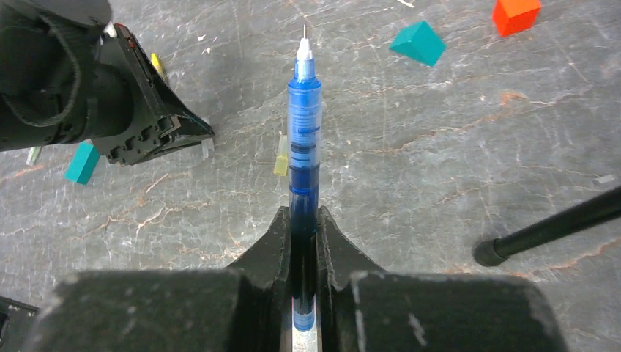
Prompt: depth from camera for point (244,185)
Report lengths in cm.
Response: About 32.3 centimeters from the camera.

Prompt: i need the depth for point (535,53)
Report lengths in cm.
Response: That's 27.3 centimeters.

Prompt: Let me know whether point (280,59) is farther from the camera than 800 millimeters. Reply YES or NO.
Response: NO

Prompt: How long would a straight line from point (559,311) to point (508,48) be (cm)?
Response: ~21.9 centimeters

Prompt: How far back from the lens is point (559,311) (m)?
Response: I'd estimate 0.222 meters.

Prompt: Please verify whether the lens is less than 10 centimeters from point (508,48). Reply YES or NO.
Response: NO

